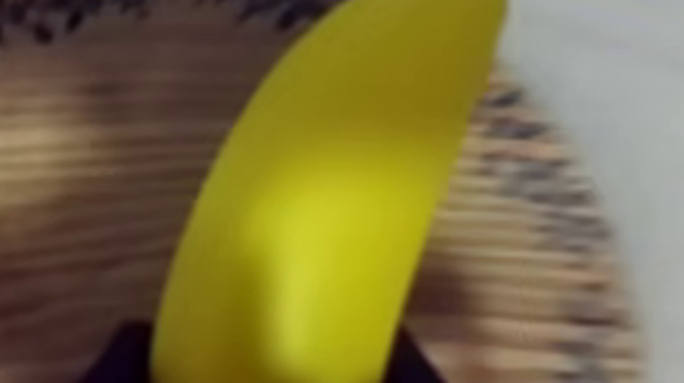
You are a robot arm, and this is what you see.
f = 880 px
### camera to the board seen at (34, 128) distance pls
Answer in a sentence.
It's 247 mm away.

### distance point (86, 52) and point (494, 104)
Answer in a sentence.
It's about 121 mm.

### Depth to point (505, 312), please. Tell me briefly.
Roughly 256 mm from the viewpoint.

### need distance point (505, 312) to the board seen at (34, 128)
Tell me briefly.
Straight line: 150 mm.

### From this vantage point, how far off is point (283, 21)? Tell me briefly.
Maybe 249 mm.

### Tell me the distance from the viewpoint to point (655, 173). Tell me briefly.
Approximately 272 mm.

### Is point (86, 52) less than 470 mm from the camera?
yep

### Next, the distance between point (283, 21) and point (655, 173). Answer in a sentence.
It comes to 129 mm.

